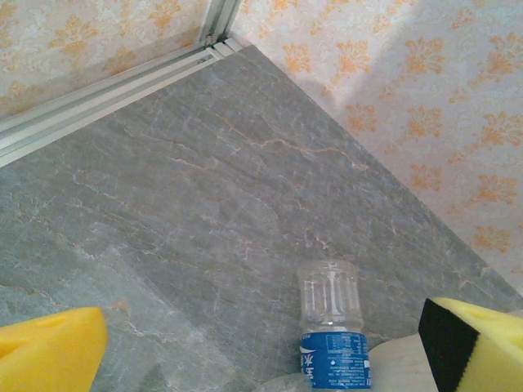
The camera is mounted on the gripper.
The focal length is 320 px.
The blue-labelled bottle sits on which side of the fingers, left or right?
right

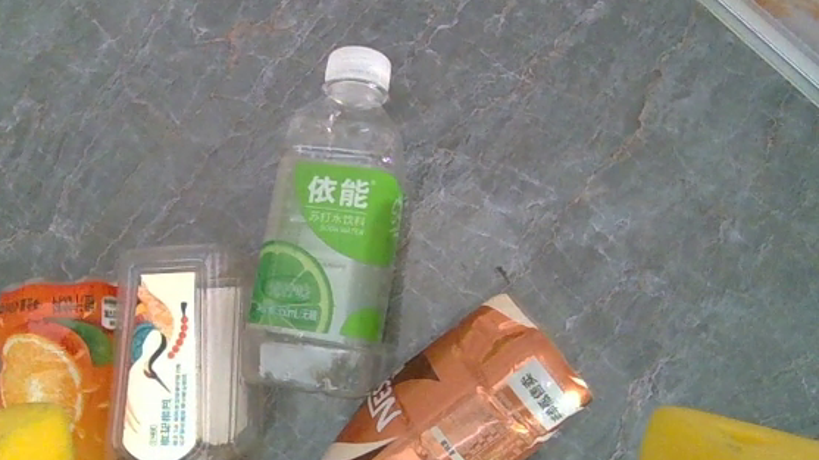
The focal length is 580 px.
The brown-labelled bottle sits on which side of the fingers, left or right?
right

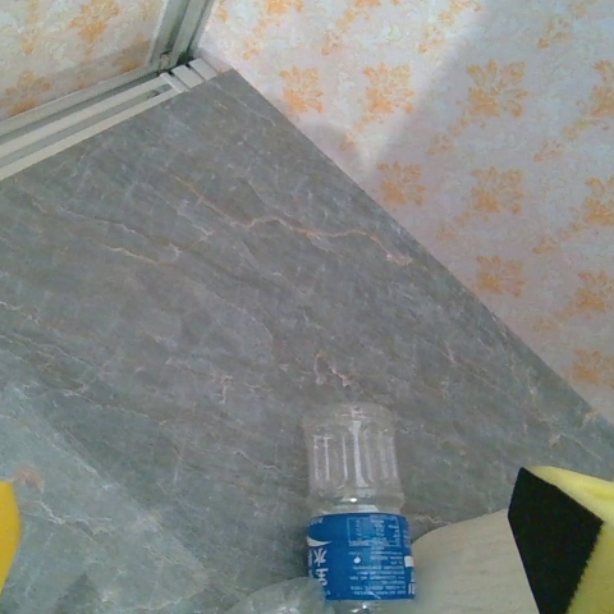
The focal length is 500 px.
The blue-labelled bottle near (358, 513) sits on which side of the fingers, left or right?
right

